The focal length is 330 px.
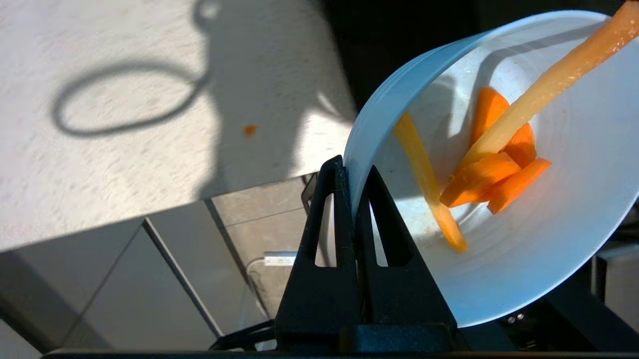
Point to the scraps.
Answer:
(499, 174)

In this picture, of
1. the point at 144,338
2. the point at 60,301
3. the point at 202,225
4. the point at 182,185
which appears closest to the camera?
the point at 182,185

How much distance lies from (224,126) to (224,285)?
38.98 inches

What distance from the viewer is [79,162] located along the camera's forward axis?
0.859ft

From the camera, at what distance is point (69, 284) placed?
1.735 feet

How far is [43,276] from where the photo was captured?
48.9 cm

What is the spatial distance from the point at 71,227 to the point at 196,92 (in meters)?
0.179

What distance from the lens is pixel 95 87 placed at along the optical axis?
233 mm

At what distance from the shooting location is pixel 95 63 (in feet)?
0.739

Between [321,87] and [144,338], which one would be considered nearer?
[321,87]

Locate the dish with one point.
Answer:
(549, 259)

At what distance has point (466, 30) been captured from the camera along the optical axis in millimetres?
234

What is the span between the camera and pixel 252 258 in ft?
4.524

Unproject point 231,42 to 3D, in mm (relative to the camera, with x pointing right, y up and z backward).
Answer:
(-59, 97, -226)

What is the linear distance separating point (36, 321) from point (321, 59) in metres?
0.547

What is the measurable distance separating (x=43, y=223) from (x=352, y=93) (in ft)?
0.961

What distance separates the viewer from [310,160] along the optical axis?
10.84 inches

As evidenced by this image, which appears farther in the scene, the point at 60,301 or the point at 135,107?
the point at 60,301

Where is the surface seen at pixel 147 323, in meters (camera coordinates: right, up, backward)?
(-0.363, -0.300, -0.690)
